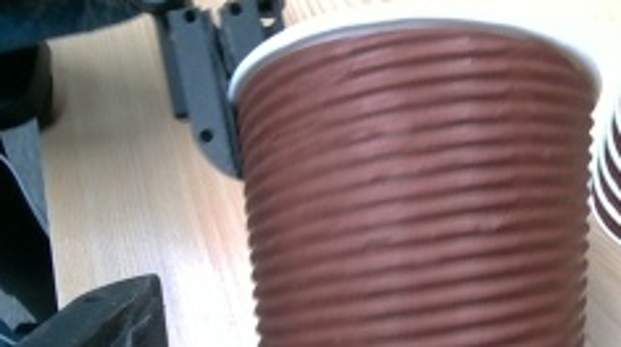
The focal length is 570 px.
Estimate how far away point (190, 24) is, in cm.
13.0
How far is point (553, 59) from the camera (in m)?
0.104
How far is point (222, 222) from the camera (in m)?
0.311
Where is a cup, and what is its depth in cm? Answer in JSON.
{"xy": [414, 114], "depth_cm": 9.7}
